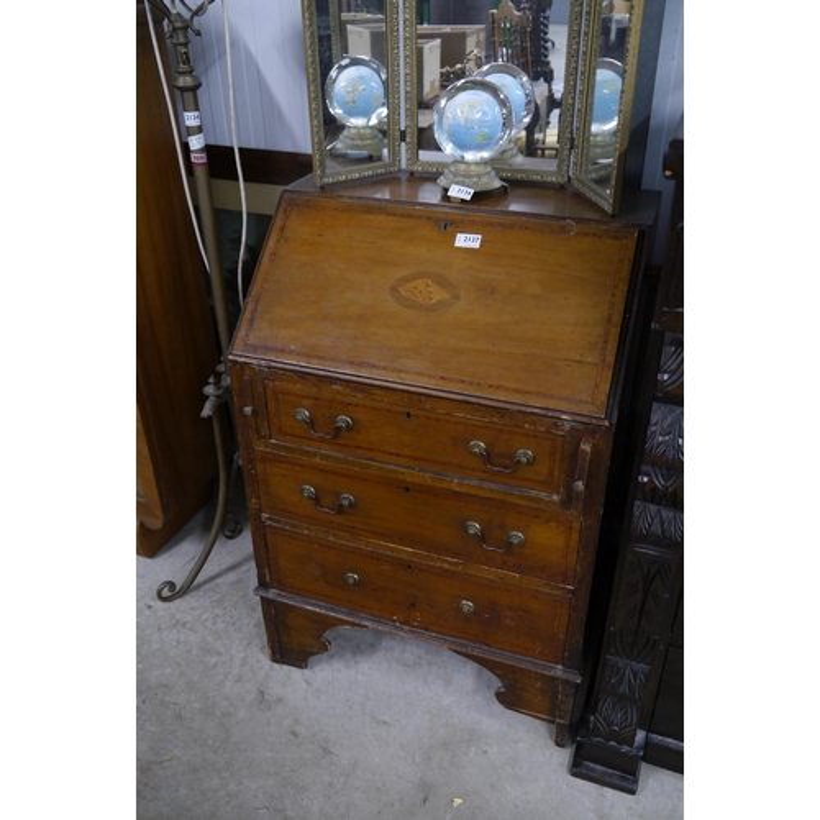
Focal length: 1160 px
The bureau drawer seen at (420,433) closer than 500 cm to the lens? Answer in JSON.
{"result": true}

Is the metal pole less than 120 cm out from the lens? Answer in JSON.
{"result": false}

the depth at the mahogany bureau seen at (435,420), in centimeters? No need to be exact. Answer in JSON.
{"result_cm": 220}

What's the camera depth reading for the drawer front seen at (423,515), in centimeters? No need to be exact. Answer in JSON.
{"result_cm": 234}

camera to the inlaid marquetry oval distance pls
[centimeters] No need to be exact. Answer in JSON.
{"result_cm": 224}

